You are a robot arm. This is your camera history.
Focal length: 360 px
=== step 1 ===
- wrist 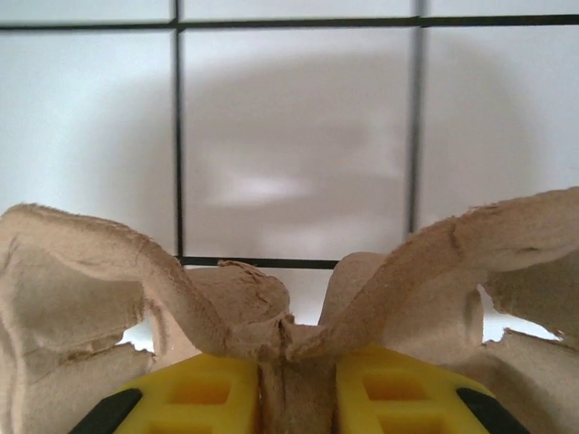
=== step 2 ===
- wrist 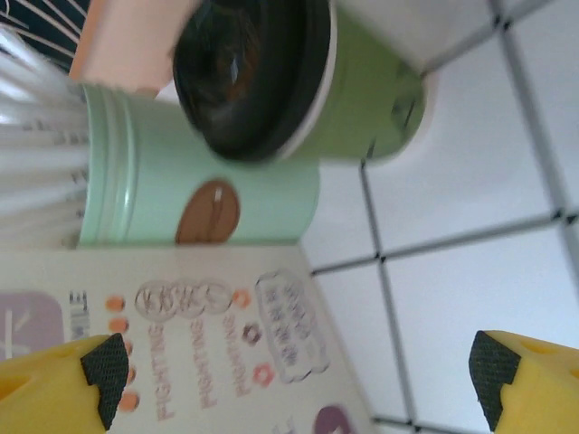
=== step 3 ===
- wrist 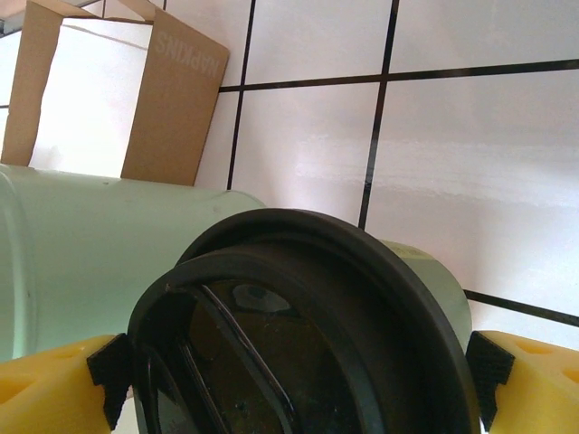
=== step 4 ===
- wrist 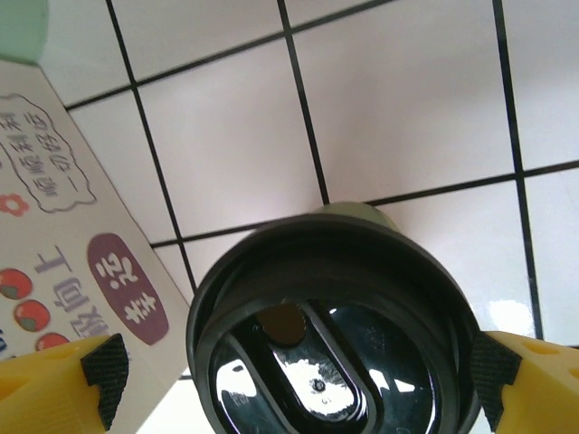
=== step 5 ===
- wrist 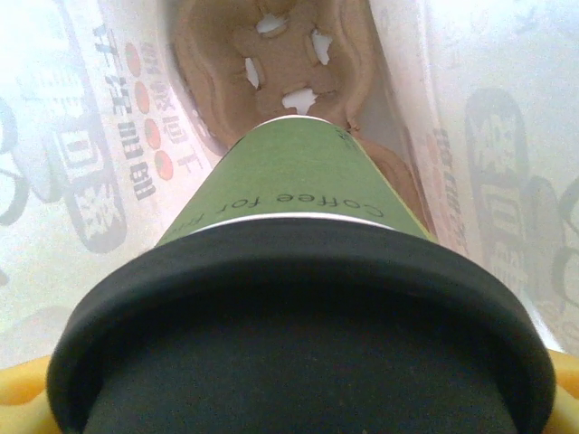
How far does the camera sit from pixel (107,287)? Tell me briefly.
Its depth is about 60 mm.
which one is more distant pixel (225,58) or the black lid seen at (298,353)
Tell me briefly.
Pixel (225,58), it's more distant.
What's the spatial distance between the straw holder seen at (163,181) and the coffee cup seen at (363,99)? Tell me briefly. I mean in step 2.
Estimated: 113 mm.
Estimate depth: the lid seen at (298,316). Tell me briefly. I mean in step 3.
66 mm or so.
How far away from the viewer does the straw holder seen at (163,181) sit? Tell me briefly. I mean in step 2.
Around 195 mm.
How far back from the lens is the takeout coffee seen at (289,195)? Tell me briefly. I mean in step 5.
Roughly 74 mm from the viewpoint.
